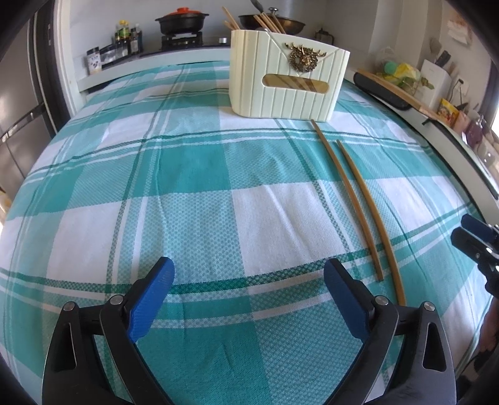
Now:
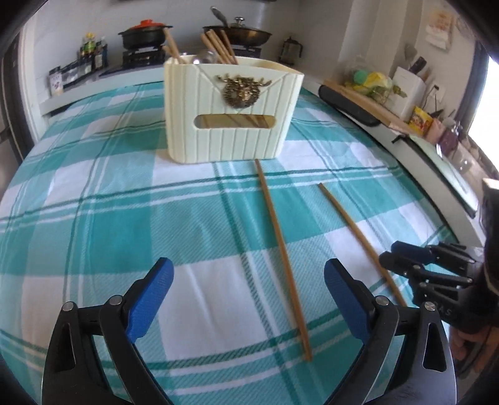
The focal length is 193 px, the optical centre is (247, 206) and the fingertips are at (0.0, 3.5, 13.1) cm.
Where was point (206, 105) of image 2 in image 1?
[274, 66]
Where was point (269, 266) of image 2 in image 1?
[337, 194]
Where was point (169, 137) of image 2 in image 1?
[235, 94]
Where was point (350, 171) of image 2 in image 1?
[389, 141]
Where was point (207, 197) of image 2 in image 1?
[275, 139]
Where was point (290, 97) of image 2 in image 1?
[340, 69]
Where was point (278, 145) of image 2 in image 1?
[329, 111]
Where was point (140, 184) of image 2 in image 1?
[209, 128]
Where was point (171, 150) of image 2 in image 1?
[236, 105]
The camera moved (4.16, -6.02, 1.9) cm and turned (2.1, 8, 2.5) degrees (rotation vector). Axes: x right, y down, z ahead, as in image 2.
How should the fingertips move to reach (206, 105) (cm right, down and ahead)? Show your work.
Same point in image 1: (274, 66)
Lens distortion: too large to triangulate
Estimated depth ≈ 18.0 cm
Right of the camera ≈ -4.3 cm
Down from the camera ≈ -10.6 cm
Offset = (right, down, depth) - fingertips = (-4.3, -10.6, 18.0) - (0.0, 3.5, 13.1) = (-4.3, -14.1, 4.9) cm
Between the fingers? no
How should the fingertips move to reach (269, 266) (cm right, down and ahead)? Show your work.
Same point in image 1: (337, 194)
Lens distortion: small
Without the rotation = (337, 194) rotated by (-2.1, -8, -2.5) degrees = (305, 198)
Parallax in y = 198 - 266 = -68 px
Pixels from centre = 198 - 206 = -8 px
Depth = (focal length × move down - pixels from centre × move ahead) / parallax = (193 × (-6.02) - (-8) × 1.9) / (-68) = (-1161.86 - (-15.2)) / (-68) = -1146.66 / (-68) = 16.9 cm
Right of the camera ≈ 2.0 cm
Down from the camera ≈ 5.4 cm
Offset = (right, down, depth) - fingertips = (2.0, 5.4, 16.9) - (0.0, 3.5, 13.1) = (2.0, 1.9, 3.8) cm
Between the fingers? no
